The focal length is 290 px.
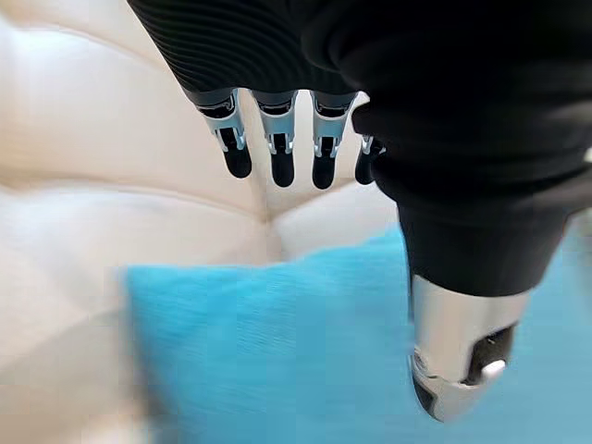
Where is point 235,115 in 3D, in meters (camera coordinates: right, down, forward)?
(-0.032, -0.060, 0.140)

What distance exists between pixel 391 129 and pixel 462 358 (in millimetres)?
55

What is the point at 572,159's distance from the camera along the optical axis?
4.6 centimetres

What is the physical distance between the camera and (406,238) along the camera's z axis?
0.225 ft

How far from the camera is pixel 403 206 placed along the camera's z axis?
0.204 ft

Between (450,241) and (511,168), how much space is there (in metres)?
0.016

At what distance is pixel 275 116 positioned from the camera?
0.150 metres

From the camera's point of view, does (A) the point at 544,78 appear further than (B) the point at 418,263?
No

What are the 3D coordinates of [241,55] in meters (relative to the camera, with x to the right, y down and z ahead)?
(-0.017, -0.050, 0.079)

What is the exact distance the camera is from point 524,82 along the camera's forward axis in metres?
0.041

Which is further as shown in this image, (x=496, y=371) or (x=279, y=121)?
(x=279, y=121)

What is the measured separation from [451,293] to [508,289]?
10mm

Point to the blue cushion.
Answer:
[277,342]

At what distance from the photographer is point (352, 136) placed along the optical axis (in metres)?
0.481

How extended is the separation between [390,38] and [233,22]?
0.042m

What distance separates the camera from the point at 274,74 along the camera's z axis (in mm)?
86

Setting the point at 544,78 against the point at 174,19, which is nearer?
the point at 544,78

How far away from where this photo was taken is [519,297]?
0.198 feet
